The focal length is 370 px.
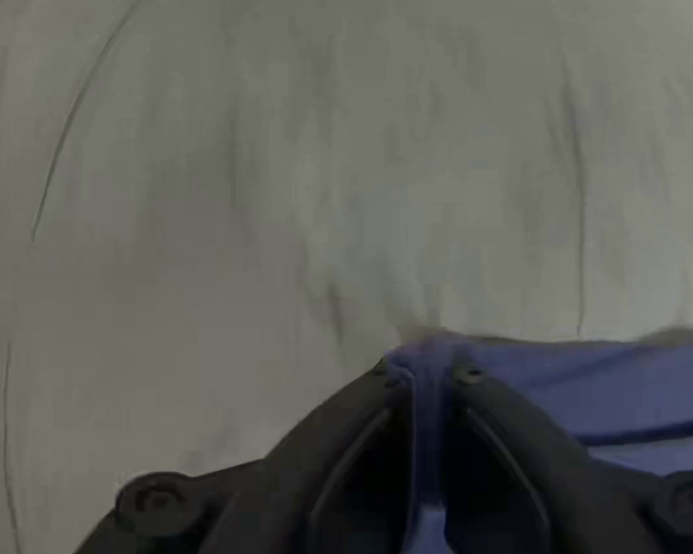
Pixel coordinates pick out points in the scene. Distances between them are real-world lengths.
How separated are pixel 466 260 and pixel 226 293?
8.6cm

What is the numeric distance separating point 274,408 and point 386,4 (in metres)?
0.197

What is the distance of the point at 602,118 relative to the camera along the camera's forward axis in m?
0.135

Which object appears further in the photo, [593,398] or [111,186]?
[111,186]

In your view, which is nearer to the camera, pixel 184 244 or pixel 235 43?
pixel 184 244

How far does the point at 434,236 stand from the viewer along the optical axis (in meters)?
0.129

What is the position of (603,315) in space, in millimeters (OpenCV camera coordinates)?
(95, 19, 116)

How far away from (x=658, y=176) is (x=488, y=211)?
0.095 m

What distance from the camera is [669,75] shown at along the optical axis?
0.139 m

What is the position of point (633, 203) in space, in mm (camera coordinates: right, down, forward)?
(124, -27, 124)

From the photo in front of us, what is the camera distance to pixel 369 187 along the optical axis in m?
0.135

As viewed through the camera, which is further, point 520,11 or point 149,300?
point 520,11

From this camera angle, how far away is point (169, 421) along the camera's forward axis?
0.121 m

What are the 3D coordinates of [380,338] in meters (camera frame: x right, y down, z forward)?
(0.011, 0.020, 0.123)

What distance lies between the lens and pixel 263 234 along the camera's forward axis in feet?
0.440

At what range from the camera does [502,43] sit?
14.9 cm

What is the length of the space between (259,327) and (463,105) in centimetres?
12.1

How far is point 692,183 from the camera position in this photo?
12.3 centimetres

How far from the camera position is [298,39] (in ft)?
0.515

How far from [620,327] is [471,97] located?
117mm

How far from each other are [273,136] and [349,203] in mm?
45
